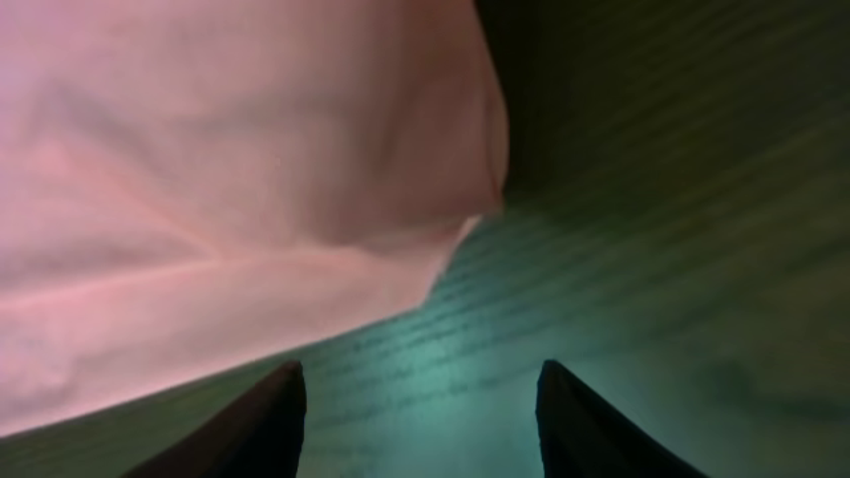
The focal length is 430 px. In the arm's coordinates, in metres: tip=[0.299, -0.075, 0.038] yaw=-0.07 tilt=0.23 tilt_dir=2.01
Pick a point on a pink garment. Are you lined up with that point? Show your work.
Pink garment: at (253, 141)
Where the gripper would land: (439, 307)
Gap right in the image: about -0.058 m
Gap up in the image: about 0.054 m
Image right, in the arm's axes = (cos(yaw), sin(yaw)) = (cos(-0.07), sin(-0.07)) = (0.998, -0.070)
Image up, in the arm's axes = (-sin(yaw), cos(yaw)) = (0.070, 0.998)
Move = gap right * image right + gap up * image up = -0.058 * (0.998, -0.070) + 0.054 * (0.070, 0.998) = (-0.054, 0.058) m
Target = tip + move = (0.299, -0.075) + (-0.054, 0.058) = (0.245, -0.017) m
Distance to move = sqrt((-0.054)^2 + 0.058^2) = 0.079 m
Lined up (within 0.02 m)? 0.079 >= 0.02, so no
